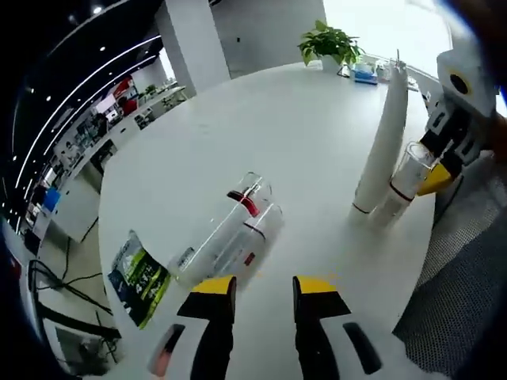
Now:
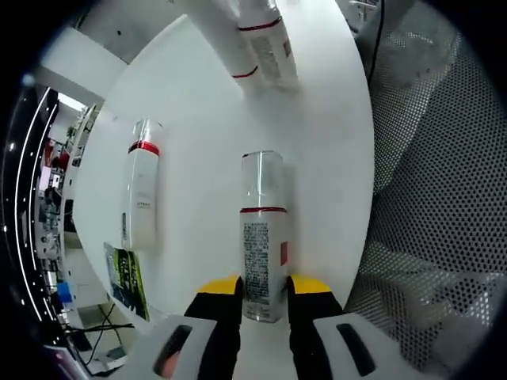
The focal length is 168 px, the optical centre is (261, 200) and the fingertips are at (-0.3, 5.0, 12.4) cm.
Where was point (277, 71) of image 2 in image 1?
[385, 224]
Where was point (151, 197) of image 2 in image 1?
[224, 251]
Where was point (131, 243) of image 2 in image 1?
[180, 275]
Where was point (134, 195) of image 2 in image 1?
[213, 243]
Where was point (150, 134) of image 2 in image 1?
[256, 192]
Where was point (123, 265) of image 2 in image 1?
[145, 271]
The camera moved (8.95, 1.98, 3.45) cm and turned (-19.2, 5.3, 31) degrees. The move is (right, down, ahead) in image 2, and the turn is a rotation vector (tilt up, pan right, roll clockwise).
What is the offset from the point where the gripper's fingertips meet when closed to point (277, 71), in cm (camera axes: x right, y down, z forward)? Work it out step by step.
In image 1: (385, 224)
Lens distortion: too large to triangulate
Estimated depth ~ 11.3 cm
Right of the camera ~ 1.4 cm
Down from the camera ~ -11.1 cm
Offset = (right, down, depth) - fingertips = (1.4, -11.1, 11.3) - (-0.3, 5.0, 12.4) = (1.7, -16.1, -1.1) cm
Between the fingers? no
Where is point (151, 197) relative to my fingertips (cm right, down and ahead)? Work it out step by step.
In image 1: (224, 251)
Lens distortion: too large to triangulate
Estimated depth ~ 16.2 cm
Right of the camera ~ -12.5 cm
Down from the camera ~ -0.3 cm
Offset = (right, down, depth) - fingertips = (-12.5, -0.3, 16.2) - (-0.3, 5.0, 12.4) = (-12.2, -5.3, 3.8) cm
Between the fingers? no
